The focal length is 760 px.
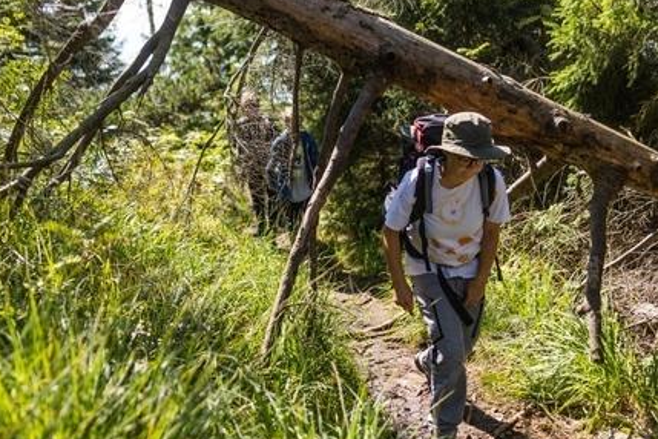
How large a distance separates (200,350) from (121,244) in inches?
67.0

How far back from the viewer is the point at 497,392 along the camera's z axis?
5442 mm

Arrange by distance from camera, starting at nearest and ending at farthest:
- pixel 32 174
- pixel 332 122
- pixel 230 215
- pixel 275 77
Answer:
pixel 32 174
pixel 332 122
pixel 275 77
pixel 230 215

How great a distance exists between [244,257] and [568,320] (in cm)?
267

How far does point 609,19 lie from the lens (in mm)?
6277

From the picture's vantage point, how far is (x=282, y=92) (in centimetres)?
659

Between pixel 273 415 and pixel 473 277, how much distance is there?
158 cm

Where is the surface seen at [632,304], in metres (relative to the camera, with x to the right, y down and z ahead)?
(2.30, 0.65, 5.83)

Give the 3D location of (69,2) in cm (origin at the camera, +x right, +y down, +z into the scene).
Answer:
(-172, -144, 501)

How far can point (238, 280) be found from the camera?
5.80 m

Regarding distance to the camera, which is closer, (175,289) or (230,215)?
(175,289)

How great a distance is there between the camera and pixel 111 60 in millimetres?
4649

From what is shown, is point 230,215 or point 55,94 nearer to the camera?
point 55,94

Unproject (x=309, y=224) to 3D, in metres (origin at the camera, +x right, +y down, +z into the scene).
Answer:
(-0.12, 0.03, 4.43)

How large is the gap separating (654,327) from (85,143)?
4206 millimetres

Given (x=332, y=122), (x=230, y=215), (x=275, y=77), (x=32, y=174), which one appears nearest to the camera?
(x=32, y=174)

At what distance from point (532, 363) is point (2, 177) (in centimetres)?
376

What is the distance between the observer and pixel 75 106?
510cm

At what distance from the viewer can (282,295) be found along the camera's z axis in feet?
14.1

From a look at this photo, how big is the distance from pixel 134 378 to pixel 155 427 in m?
0.21

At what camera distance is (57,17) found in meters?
4.37

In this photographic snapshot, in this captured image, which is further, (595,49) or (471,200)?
(595,49)

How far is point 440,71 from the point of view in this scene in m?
4.77
